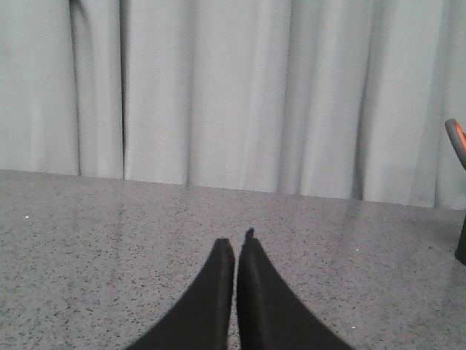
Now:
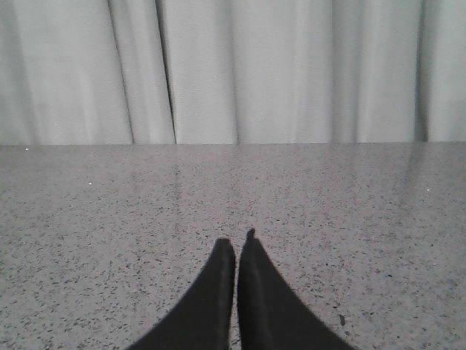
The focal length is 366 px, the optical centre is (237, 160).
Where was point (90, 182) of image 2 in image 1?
[27, 215]
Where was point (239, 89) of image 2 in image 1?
[194, 133]
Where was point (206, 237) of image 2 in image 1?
[142, 286]
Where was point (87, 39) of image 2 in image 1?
[45, 67]
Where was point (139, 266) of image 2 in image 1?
[68, 316]
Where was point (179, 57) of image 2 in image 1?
[138, 96]
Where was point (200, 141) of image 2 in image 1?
[149, 179]
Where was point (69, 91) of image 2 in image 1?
[18, 116]
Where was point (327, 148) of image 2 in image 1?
[271, 198]
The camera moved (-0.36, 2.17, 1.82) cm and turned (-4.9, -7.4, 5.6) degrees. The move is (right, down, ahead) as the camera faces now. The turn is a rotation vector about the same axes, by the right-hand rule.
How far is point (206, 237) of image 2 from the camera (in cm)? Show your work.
Same point in image 1: (142, 286)
Lens distortion: small
With the camera's turn undone = (142, 286) rotated by (4.9, 7.4, -5.6) degrees = (203, 255)
Parallax in y = 255 - 237 = 18 px
Pixels from centre = 255 - 160 = 95 px
Depth = (focal length × move down - pixels from centre × move ahead) / parallax = (366 × 2.17 - 95 × 1.82) / 18 = (794.22 - 172.9) / 18 = 621.32 / 18 = 34.5 cm
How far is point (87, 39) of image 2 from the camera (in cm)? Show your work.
Same point in image 1: (45, 67)
Lens distortion: small
With the camera's turn undone = (45, 67) rotated by (4.9, 7.4, -5.6) degrees = (89, 56)
Parallax in y = 56 - 39 = 17 px
Pixels from centre = 56 - 160 = -104 px
Depth = (focal length × move down - pixels from centre × move ahead) / parallax = (366 × 2.17 - (-104) × 1.82) / 17 = (794.22 - (-189.28)) / 17 = 983.5 / 17 = 57.9 cm
